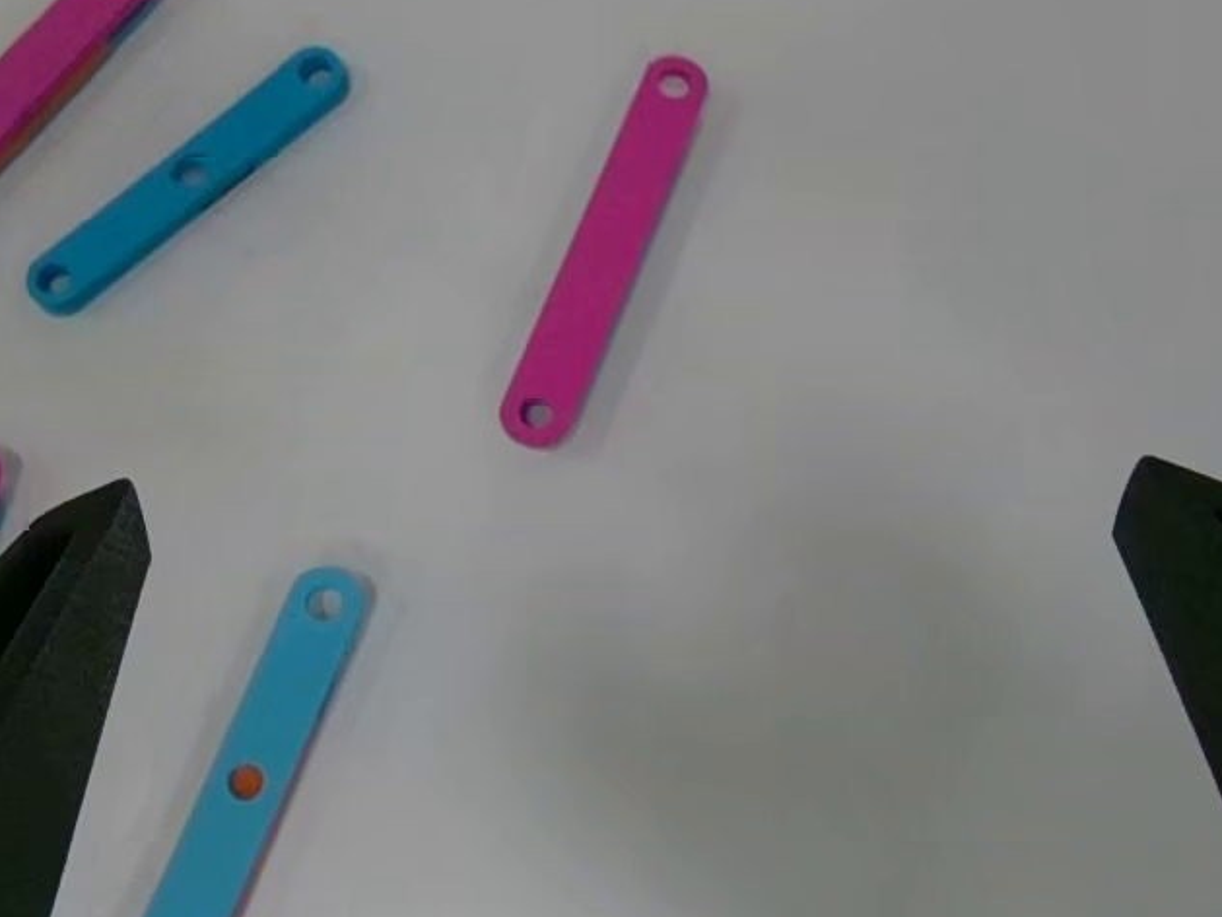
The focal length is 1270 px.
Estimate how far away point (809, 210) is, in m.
0.378
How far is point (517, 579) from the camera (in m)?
0.348
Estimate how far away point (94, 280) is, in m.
0.367
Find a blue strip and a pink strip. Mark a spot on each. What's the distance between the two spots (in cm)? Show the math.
Blue strip: at (142, 218), depth ≈ 37.1 cm
Pink strip: at (626, 208), depth ≈ 36.4 cm
Difference across the image ≈ 14.1 cm
Depth difference = 37.1 - 36.4 = 0.7 cm
Total distance = √(difference across the image² + depth difference²) = √(14.1² + 0.7²) = 14.1 cm
